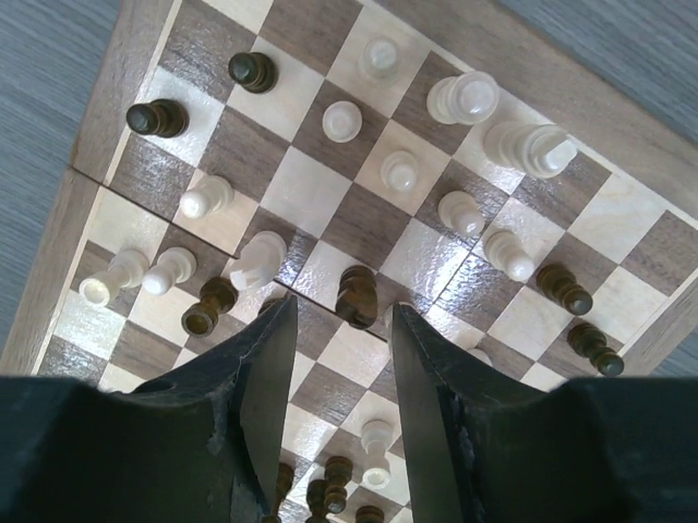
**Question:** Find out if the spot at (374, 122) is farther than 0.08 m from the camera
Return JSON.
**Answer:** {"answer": true}

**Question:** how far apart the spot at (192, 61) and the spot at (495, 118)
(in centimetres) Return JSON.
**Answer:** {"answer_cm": 12.3}

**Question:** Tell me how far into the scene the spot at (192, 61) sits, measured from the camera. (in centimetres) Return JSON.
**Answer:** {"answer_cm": 16.8}

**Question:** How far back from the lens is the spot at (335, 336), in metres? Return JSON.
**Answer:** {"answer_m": 0.208}

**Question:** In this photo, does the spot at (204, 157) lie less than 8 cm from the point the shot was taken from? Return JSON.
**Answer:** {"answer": false}

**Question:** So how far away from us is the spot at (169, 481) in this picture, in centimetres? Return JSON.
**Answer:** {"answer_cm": 5.4}

